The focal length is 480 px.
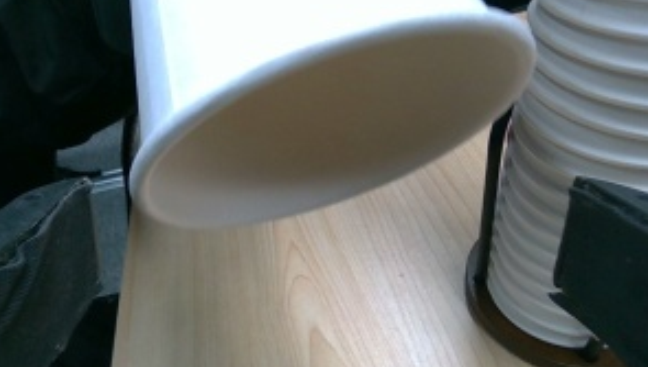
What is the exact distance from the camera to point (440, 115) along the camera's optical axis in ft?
0.331

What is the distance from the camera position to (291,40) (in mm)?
66

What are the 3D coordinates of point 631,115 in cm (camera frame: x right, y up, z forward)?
(10.3, 2.3, 16.9)

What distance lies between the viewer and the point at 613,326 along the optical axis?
75 mm

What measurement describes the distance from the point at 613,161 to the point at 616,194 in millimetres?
125

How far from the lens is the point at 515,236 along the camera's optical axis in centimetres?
24.5

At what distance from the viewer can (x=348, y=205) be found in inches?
14.85

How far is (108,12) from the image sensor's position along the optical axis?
0.339 ft

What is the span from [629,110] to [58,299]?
179 millimetres

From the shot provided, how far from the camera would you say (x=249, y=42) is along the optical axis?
68 mm

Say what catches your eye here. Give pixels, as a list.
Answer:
- dark ring holder (519, 341)

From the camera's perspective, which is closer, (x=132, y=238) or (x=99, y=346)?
(x=99, y=346)

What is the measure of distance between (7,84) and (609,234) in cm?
33.3

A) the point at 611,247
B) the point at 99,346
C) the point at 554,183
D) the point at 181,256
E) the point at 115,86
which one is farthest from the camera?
the point at 181,256

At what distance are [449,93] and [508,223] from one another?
6.77 inches

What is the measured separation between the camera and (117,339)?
30.0 cm

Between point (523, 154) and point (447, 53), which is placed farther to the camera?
point (523, 154)

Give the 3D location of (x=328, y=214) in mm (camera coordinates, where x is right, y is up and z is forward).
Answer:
(3, -23, 371)
